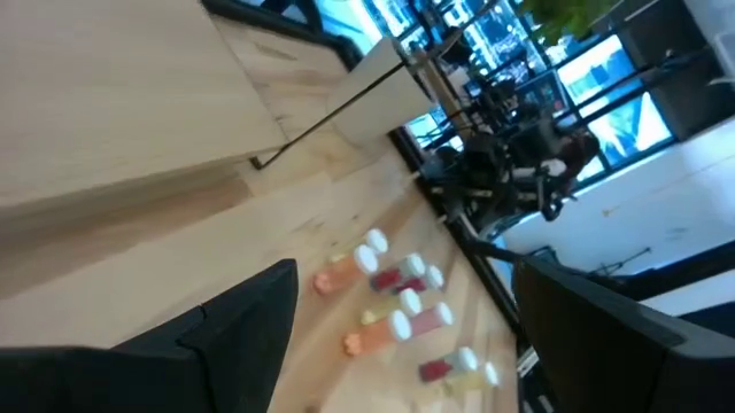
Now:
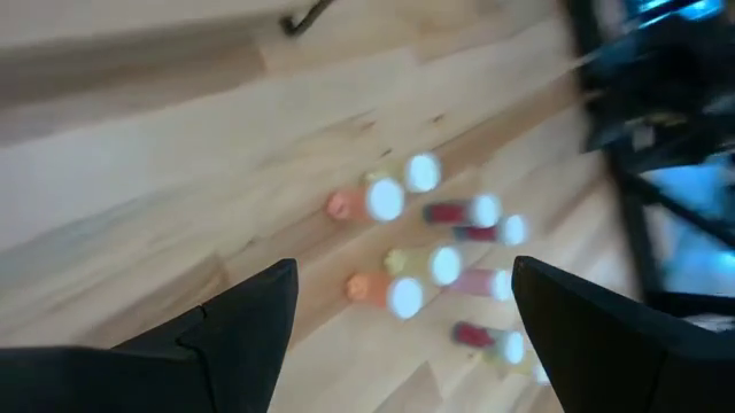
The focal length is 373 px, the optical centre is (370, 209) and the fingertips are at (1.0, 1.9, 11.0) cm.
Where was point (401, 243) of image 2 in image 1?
[366, 306]
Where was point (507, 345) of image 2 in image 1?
[462, 360]
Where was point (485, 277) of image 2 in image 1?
[432, 312]
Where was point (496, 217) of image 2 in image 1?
[424, 267]
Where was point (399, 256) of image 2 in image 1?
[369, 314]
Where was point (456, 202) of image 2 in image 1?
[392, 267]
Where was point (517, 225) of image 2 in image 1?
[436, 271]
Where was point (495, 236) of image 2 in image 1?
[424, 285]
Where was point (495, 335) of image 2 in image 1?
[450, 359]
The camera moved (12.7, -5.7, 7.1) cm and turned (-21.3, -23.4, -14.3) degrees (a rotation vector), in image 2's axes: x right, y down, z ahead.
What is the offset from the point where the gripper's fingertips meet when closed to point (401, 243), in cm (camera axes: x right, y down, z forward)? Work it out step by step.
Match in image 1: (366, 306)
Lens distortion: small
With the camera's turn undone = (366, 306) rotated by (21.3, 23.4, 14.3) degrees = (517, 182)
Disparity in x = 517 − 401 = 116 px
Pixels from centre = 517 − 370 = 147 px
Depth = (focal length × move right − pixels from centre × move ahead) ÷ disparity = (373 × 12.7 − 147 × 7.1) ÷ 116 = (4737.1 − 1043.7) ÷ 116 = 3693.4 ÷ 116 = 31.8 cm
Right of the camera = (x − centre x) × depth ÷ focal length = (401 − 370) × 31.8 ÷ 373 = 2.6 cm
Down from the camera = (y − centre y) × depth ÷ focal length = (243 − 209) × 31.8 ÷ 373 = 2.9 cm
From the fingertips = (right, down, depth) − fingertips = (2.6, 2.9, 31.8) − (1.0, 1.9, 11.0) = (1.6, 1.0, 20.8) cm
If I closed now, would that point be between the fingertips? no
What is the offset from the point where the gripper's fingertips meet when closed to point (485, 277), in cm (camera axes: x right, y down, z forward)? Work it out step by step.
Match in image 1: (432, 312)
Lens distortion: small
With the camera's turn undone = (432, 312) rotated by (21.3, 23.4, 14.3) degrees = (589, 209)
Disparity in x = 589 − 485 = 104 px
Pixels from centre = 589 − 370 = 219 px
Depth = (focal length × move right − pixels from centre × move ahead) ÷ disparity = (373 × 12.7 − 219 × 7.1) ÷ 104 = (4737.1 − 1554.9) ÷ 104 = 3182.2 ÷ 104 = 30.6 cm
Right of the camera = (x − centre x) × depth ÷ focal length = (485 − 370) × 30.6 ÷ 373 = 9.4 cm
Down from the camera = (y − centre y) × depth ÷ focal length = (277 − 209) × 30.6 ÷ 373 = 5.6 cm
From the fingertips = (right, down, depth) − fingertips = (9.4, 5.6, 30.6) − (1.0, 1.9, 11.0) = (8.4, 3.7, 19.6) cm
If I closed now, would that point be between the fingertips? no
